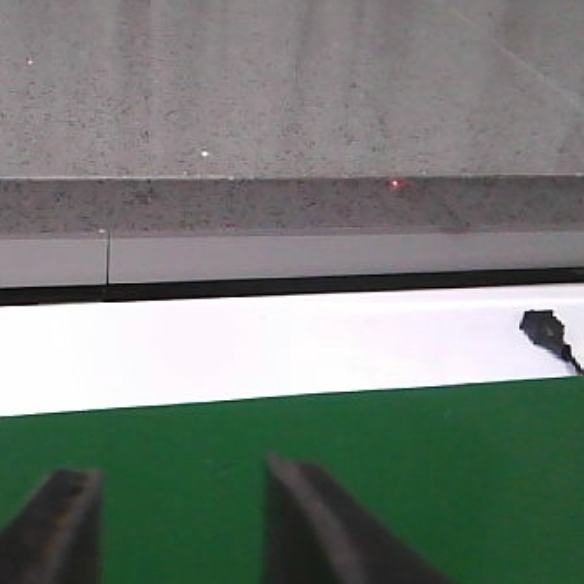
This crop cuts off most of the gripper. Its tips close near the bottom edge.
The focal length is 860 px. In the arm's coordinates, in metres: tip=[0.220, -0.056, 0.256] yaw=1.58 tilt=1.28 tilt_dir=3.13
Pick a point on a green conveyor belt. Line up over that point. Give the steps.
Green conveyor belt: pixel (576, 500)
Going straight down, the gripper lands: below the image
Gap right in the image ≈ 0.192 m
Gap up in the image ≈ 0.184 m
Image right, in the arm's axes = (cos(yaw), sin(yaw)) = (cos(1.58), sin(1.58)) = (-0.009, 1.000)
Image up, in the arm's axes = (-sin(yaw), cos(yaw)) = (-1.000, -0.009)
Move = gap right × image right + gap up × image up = 0.192 × (-0.009, 1.000) + 0.184 × (-1.000, -0.009) = (-0.186, 0.190) m
Goal = tip + move = (0.220, -0.056) + (-0.186, 0.190) = (0.034, 0.134) m
Distance to move = √((-0.186)² + 0.190²) = 0.266 m
Lined up before moving (within 0.02 m)? 0.266 ≥ 0.02, so no
